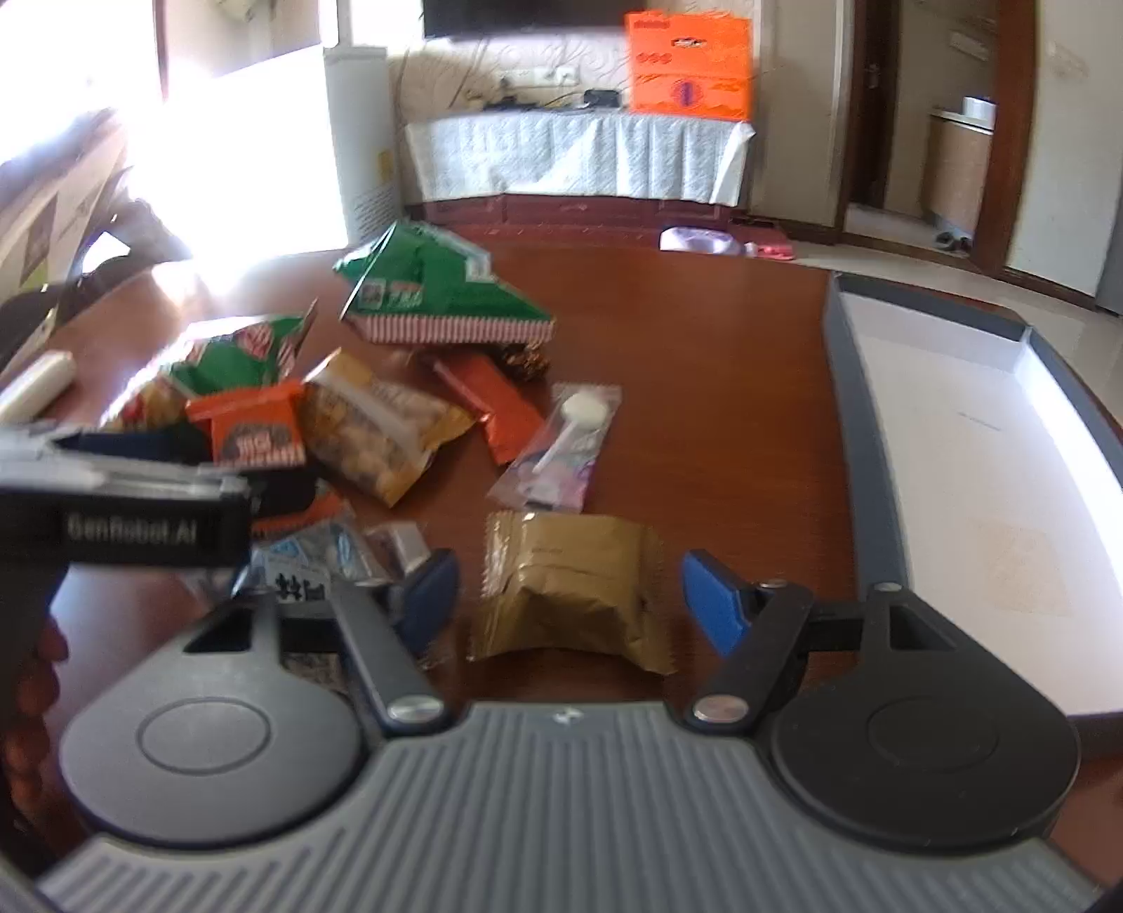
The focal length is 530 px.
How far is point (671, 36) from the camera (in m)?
1.357
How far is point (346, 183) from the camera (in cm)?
175.9
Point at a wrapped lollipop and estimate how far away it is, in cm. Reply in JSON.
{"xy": [561, 442], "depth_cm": 23.8}
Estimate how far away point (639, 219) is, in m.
1.847
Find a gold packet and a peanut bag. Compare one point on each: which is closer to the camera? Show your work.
Gold packet: pixel (568, 583), depth ≈ 15.2 cm
Peanut bag: pixel (379, 436), depth ≈ 22.3 cm
Depths: 15.2 < 22.3
Closer: gold packet
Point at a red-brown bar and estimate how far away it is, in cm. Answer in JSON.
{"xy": [498, 407], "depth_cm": 25.6}
